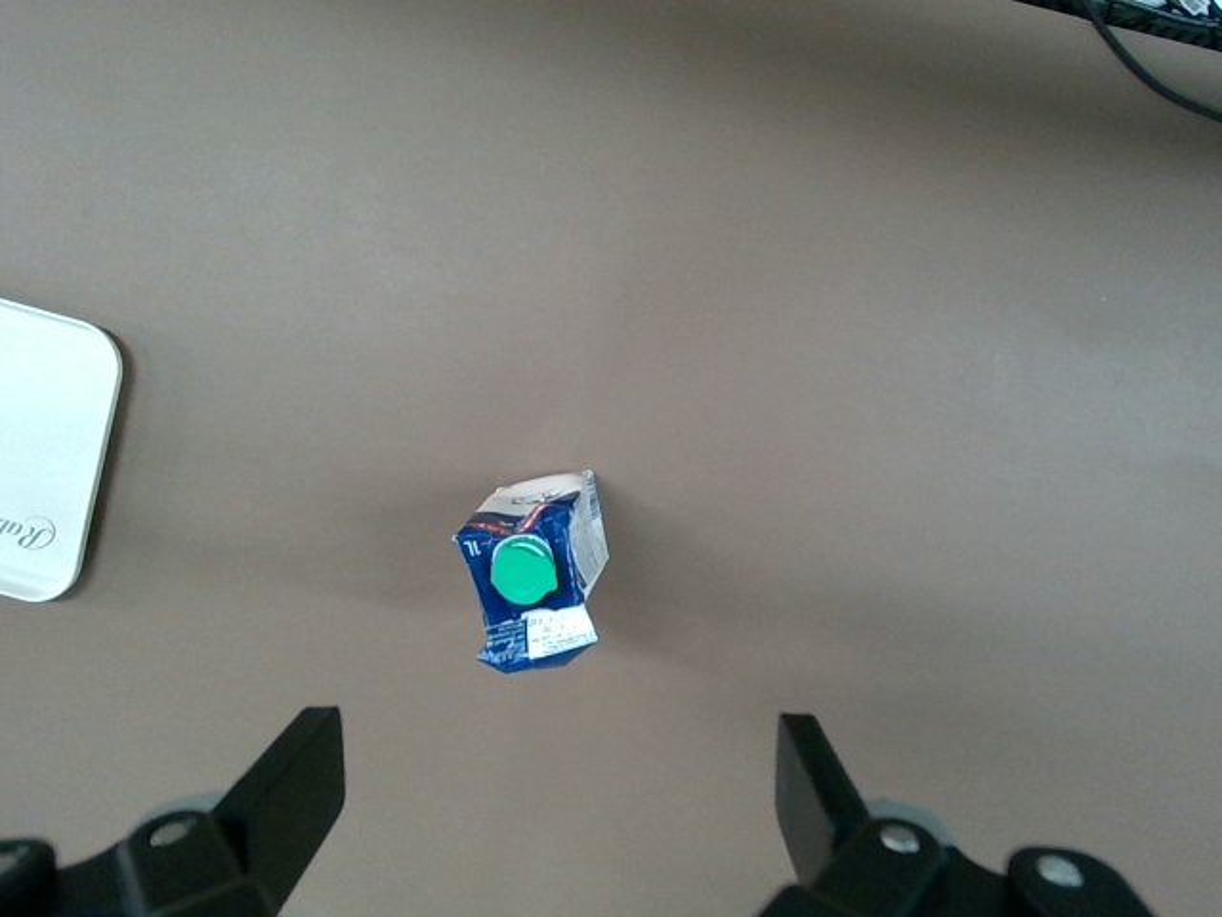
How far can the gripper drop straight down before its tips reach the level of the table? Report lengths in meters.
Roughly 0.400 meters
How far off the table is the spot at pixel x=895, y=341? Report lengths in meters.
Roughly 0.000 meters
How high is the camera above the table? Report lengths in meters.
Roughly 0.557 meters
